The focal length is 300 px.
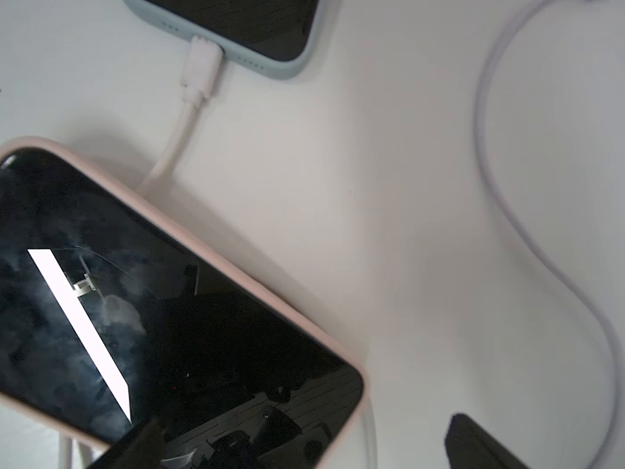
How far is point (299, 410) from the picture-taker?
125 millimetres

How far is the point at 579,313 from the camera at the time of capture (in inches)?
7.05

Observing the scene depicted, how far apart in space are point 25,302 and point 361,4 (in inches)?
6.92

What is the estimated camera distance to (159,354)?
0.360ft

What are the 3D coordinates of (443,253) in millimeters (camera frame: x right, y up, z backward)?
(68, -10, -156)

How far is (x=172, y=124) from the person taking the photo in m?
0.124

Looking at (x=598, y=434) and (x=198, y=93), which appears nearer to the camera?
(x=198, y=93)

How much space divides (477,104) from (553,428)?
0.182 metres

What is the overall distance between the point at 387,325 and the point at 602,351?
0.149 m

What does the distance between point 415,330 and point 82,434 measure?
5.79 inches

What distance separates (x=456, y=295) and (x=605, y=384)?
4.93 inches

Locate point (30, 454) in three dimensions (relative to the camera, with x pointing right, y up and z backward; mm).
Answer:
(-110, -80, -110)

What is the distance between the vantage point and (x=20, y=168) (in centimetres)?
9.6

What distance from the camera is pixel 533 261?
0.170 metres

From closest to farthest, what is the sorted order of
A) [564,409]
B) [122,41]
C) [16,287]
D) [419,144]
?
[16,287] < [122,41] < [419,144] < [564,409]

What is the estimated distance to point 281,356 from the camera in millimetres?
122

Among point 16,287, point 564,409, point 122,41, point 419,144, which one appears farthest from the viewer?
point 564,409

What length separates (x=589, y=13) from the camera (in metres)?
0.179

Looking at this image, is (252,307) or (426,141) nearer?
(252,307)

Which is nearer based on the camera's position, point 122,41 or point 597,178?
point 122,41

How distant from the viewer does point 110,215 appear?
0.341ft

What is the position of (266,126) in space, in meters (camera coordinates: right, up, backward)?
(-0.020, 0.044, -0.134)
